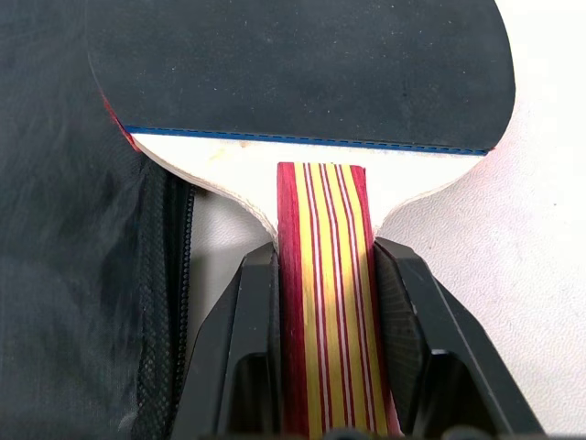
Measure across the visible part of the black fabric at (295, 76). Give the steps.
True span ≈ 13.8 cm
Endpoints: (96, 76), (513, 76)
Apparent span = 513 − 96 = 417 px
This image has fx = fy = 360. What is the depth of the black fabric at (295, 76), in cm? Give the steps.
Distance from the camera = focal length × true span / apparent span = 360 × 13.8 / 417 = 11.9 cm
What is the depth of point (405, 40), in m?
0.12
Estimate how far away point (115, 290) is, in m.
0.10
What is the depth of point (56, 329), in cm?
10.0
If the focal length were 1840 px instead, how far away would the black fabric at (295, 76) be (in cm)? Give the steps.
Distance from the camera = focal length × true span / apparent span = 1840 × 13.8 / 417 = 60.9 cm
